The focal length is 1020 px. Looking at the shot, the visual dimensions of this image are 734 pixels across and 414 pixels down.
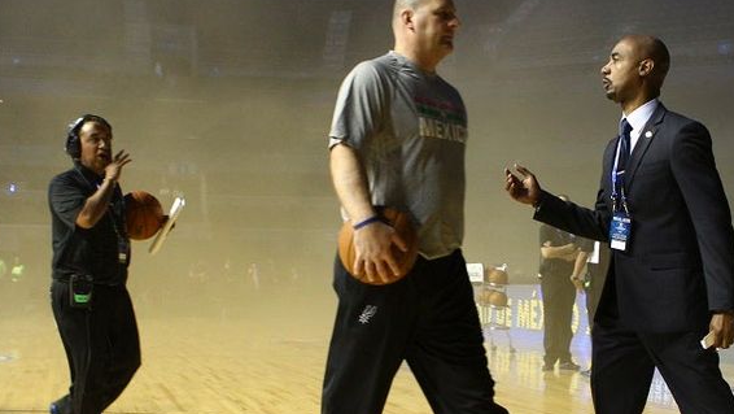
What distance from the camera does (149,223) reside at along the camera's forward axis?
483 centimetres

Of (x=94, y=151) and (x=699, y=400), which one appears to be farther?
(x=94, y=151)

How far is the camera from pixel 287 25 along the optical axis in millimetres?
31812

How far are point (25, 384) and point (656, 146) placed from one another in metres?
6.73

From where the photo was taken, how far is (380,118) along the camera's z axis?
9.79 ft

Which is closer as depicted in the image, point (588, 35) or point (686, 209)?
point (686, 209)

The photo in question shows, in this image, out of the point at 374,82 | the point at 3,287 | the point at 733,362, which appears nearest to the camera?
the point at 374,82

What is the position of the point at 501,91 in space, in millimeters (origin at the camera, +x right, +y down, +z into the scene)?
(3479, -2990, 26625)

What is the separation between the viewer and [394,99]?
3.01 metres

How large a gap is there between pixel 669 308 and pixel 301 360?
29.0 ft

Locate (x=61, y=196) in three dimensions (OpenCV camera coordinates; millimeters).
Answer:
(-1348, -46, 4473)

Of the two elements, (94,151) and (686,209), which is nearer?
(686,209)

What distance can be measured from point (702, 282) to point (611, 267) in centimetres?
32

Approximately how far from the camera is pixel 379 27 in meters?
30.5

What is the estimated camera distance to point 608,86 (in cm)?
346

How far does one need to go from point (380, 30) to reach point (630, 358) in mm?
27657

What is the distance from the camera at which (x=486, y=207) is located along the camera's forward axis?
28.4 m

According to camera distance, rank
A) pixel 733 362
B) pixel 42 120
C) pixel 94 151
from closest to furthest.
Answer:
pixel 94 151
pixel 733 362
pixel 42 120

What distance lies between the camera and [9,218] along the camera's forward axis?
1107 inches

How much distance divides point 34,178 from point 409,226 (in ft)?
91.8

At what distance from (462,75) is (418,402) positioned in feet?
66.1

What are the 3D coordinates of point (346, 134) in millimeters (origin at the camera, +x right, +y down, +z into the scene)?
(-58, -209, 2947)

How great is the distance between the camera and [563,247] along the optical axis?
9.95 metres
